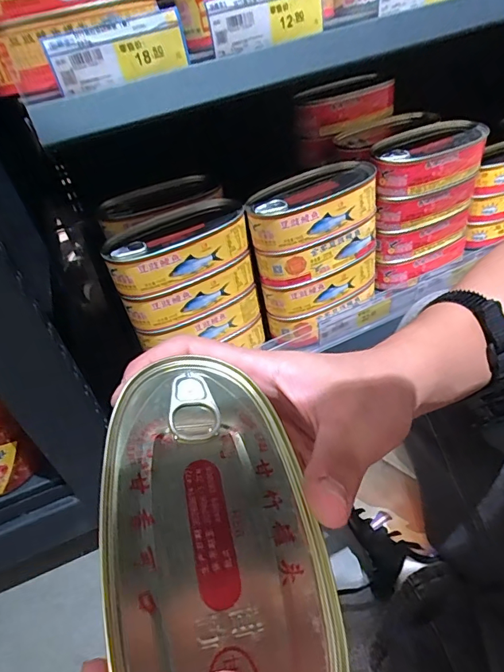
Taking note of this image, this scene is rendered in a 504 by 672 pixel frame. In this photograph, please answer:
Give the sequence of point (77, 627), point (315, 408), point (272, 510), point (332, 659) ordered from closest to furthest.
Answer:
1. point (332, 659)
2. point (272, 510)
3. point (315, 408)
4. point (77, 627)

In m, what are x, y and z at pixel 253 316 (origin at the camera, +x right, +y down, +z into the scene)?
(0.002, -0.022, 0.492)

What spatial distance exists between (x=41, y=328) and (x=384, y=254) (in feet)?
1.292

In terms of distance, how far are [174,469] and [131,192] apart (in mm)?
423

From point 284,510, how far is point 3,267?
0.259 meters

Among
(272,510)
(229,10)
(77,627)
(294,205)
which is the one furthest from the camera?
(77,627)

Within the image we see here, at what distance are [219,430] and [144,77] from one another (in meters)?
0.283

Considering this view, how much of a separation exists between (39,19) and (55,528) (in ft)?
1.491

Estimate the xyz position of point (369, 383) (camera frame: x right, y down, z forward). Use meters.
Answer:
(0.057, 0.023, 0.209)

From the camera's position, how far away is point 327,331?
50.2 cm

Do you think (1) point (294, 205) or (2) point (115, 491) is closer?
(2) point (115, 491)

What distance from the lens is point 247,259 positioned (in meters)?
0.452

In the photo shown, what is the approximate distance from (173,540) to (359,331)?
0.417 m

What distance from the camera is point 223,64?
0.344 m

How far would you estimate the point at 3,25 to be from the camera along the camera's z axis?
11.45 inches

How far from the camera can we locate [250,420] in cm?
18.3

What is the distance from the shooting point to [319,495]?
149mm

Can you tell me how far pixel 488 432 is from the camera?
0.906 ft

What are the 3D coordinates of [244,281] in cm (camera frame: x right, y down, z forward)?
(-0.8, -5.8, 46.0)

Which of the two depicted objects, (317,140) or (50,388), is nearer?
(50,388)

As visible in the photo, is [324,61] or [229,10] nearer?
[229,10]

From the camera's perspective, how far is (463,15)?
1.320ft

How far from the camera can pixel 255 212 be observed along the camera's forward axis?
0.428m
